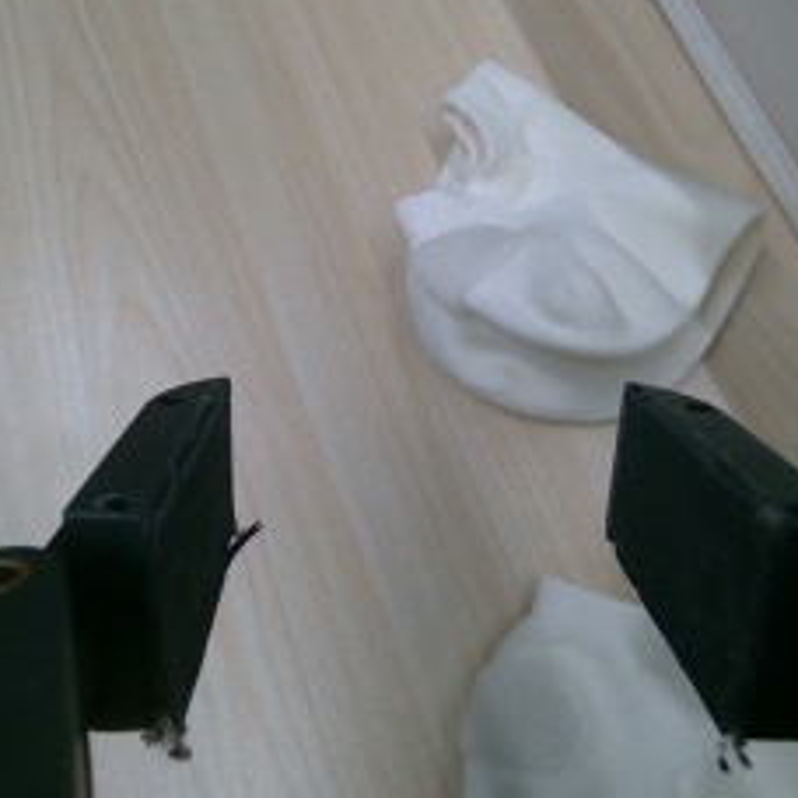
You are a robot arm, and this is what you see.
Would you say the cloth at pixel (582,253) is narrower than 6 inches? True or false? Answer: true
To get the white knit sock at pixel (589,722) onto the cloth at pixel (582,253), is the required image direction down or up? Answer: up
